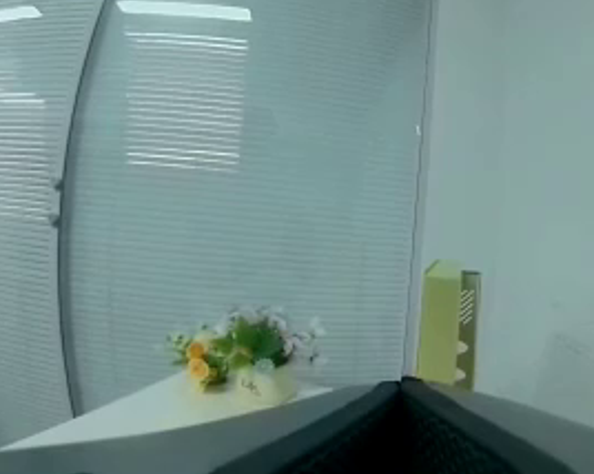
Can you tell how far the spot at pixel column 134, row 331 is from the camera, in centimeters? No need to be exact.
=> 103 centimeters
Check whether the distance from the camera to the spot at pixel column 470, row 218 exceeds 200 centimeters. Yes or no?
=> no
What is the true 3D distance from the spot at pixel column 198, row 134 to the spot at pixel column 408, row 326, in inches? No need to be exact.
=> 35 inches
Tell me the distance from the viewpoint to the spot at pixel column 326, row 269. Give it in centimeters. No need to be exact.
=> 101 centimeters
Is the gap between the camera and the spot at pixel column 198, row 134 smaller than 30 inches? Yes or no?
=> no
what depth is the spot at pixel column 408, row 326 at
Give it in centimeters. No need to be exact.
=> 100 centimeters
